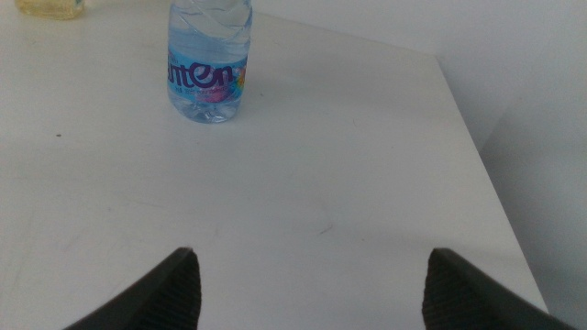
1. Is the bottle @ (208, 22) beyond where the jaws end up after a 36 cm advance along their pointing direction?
no
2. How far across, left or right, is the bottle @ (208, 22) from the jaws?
73 mm to the left, roughly.
